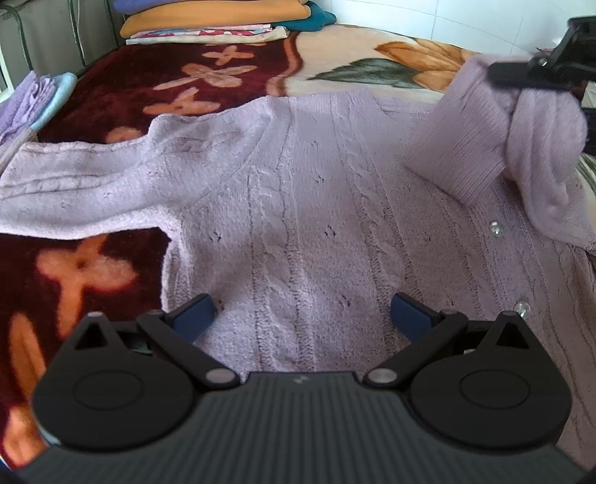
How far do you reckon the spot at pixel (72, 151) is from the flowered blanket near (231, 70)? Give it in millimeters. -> 303 millimetres
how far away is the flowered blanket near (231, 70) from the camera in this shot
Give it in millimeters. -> 411 millimetres
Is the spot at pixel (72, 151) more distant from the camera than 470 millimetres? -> no
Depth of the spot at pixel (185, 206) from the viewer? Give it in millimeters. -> 179 millimetres
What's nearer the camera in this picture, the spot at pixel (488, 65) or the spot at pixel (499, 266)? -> the spot at pixel (488, 65)
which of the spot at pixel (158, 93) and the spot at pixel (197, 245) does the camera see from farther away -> the spot at pixel (158, 93)
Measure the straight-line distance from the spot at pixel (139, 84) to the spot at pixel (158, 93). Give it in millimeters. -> 63 millimetres
